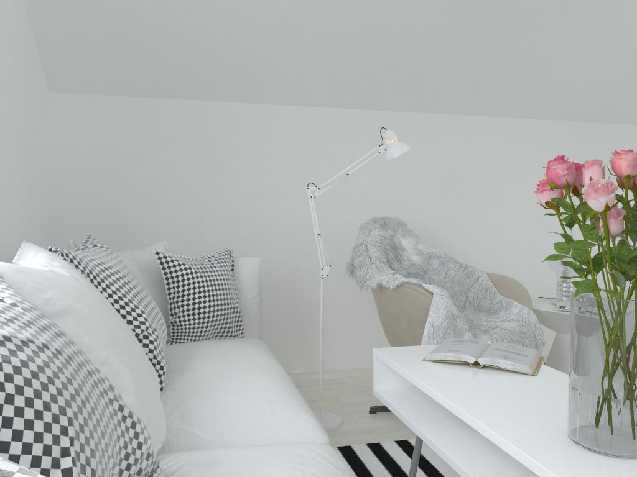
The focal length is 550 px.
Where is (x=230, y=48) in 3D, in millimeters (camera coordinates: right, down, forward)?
(-457, -990, 2864)

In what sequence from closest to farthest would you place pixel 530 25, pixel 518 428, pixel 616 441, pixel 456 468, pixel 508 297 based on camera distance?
pixel 616 441, pixel 518 428, pixel 456 468, pixel 508 297, pixel 530 25

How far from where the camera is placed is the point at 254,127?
3255 mm

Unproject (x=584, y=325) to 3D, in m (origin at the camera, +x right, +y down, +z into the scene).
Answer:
(0.53, 0.17, 1.09)

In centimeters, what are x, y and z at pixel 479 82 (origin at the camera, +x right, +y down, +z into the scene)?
(97, -94, 333)

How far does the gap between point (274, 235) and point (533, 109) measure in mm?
1897

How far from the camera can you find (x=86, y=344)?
1150 millimetres

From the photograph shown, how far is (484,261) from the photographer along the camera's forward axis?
368 cm

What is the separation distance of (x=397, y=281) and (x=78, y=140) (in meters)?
1.92

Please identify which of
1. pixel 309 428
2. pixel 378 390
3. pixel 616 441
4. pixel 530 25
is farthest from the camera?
pixel 530 25

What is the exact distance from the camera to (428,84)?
3288 mm

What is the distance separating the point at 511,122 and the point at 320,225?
1.49 metres

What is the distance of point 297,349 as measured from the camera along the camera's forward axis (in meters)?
3.38

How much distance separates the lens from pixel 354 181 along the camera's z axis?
3.42m

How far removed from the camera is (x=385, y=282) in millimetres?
2439

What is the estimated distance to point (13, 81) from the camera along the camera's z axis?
232cm

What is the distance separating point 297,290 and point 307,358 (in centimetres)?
42

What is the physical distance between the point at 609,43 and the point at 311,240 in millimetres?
2071

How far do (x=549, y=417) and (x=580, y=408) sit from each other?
19 centimetres

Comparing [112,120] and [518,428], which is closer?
[518,428]

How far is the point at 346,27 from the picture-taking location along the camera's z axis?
2838 mm

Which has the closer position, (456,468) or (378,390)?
(456,468)
